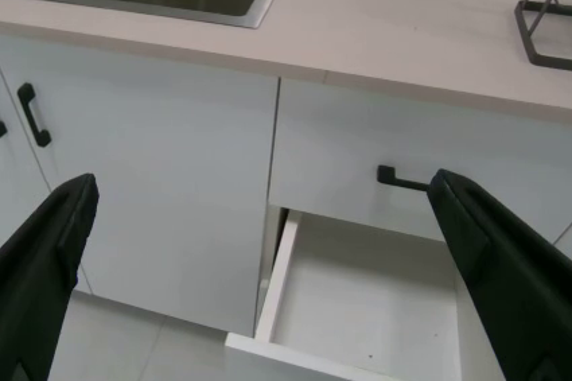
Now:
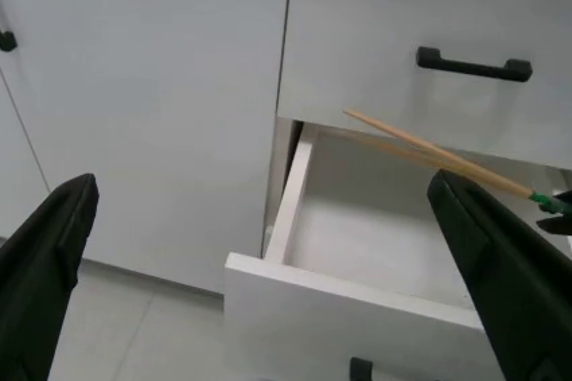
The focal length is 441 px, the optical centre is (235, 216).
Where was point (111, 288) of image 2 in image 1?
[123, 321]
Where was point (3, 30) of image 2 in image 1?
[40, 129]
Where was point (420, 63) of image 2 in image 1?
[379, 179]
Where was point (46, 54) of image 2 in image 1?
[76, 149]
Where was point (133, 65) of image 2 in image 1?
[149, 162]
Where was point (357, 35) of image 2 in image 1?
[331, 154]
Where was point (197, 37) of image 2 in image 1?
[202, 146]
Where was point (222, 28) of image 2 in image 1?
[223, 142]
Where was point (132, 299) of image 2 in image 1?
[142, 331]
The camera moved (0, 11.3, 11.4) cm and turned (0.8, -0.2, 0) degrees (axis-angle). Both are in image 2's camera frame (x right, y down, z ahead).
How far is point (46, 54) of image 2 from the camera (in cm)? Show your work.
In image 1: (76, 149)
Lens distortion: small
Without the rotation = (76, 149) rotated by (-0.8, 0.2, 0) degrees = (78, 155)
Disparity in y = 155 - 54 = 101 px
Pixels from centre = 155 - 216 = -61 px
Depth = (focal length · move down - pixels from centre · move ahead) / disparity = (441 · 11.3 - (-61) · 11.4) / 101 = (4983.3 - (-695.4)) / 101 = 5678.7 / 101 = 56.2 cm
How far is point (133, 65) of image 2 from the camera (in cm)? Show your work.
In image 1: (149, 162)
Lens distortion: small
Without the rotation = (149, 162) rotated by (-0.8, 0.2, 0) degrees = (151, 168)
Disparity in y = 168 - 65 = 103 px
Pixels from centre = 168 - 216 = -48 px
Depth = (focal length · move down - pixels from centre · move ahead) / disparity = (441 · 11.3 - (-48) · 11.4) / 103 = (4983.3 - (-547.2)) / 103 = 5530.5 / 103 = 53.7 cm
